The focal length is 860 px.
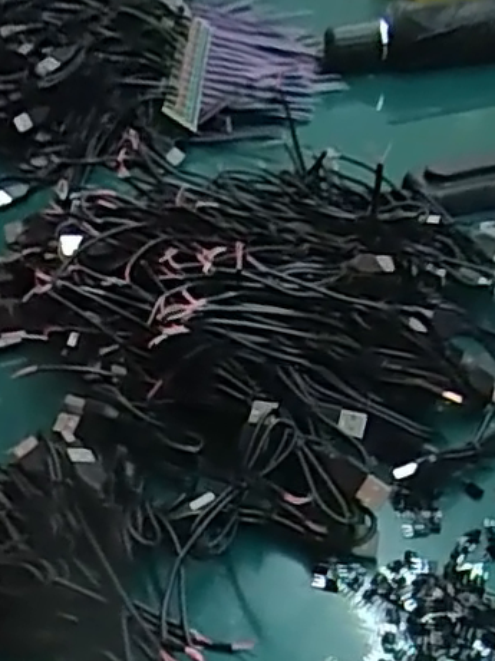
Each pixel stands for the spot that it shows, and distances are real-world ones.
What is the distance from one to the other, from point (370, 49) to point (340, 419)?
50.8cm

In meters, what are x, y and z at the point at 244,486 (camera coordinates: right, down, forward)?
(-0.001, 0.070, 0.378)

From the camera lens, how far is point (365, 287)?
0.462 m

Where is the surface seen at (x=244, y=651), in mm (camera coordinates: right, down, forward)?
(-1, 134, 343)

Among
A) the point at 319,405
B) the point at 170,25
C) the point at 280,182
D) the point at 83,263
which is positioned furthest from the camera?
the point at 170,25

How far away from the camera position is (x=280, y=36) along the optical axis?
0.876m

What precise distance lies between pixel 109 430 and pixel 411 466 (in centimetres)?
15.0

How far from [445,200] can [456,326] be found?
0.179 meters

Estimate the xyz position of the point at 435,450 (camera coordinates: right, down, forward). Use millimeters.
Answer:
(92, 60, 420)

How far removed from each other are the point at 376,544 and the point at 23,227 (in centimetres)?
28.6

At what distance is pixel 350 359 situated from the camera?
43.0 cm

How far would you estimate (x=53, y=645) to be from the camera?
32.7cm

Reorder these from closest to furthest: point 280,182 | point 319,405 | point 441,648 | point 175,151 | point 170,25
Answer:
point 441,648
point 319,405
point 280,182
point 175,151
point 170,25

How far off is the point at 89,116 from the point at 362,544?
1.535 feet

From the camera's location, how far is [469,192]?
0.619 m

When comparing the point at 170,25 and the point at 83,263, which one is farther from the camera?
the point at 170,25

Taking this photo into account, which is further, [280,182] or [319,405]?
[280,182]

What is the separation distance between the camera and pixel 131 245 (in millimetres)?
472

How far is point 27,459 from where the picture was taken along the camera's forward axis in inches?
15.68

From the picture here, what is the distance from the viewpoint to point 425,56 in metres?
0.813

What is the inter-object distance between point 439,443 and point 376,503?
2.44 inches

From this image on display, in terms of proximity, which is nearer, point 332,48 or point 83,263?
point 83,263

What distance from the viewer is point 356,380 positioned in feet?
1.406
